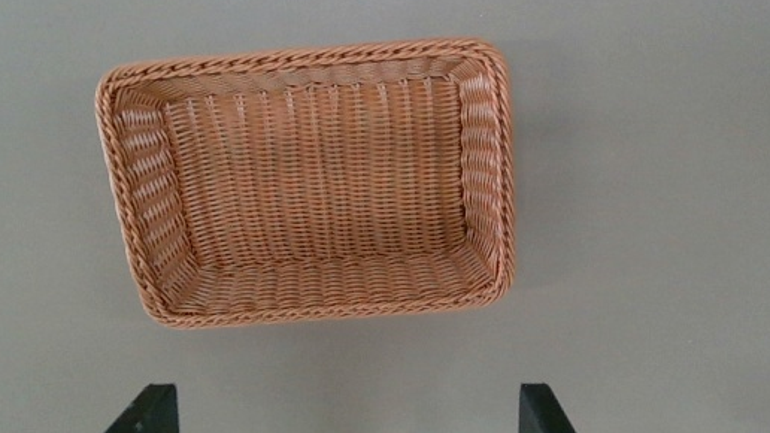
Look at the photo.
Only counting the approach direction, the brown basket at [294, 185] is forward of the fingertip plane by 39 centimetres.
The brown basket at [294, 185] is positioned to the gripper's left.
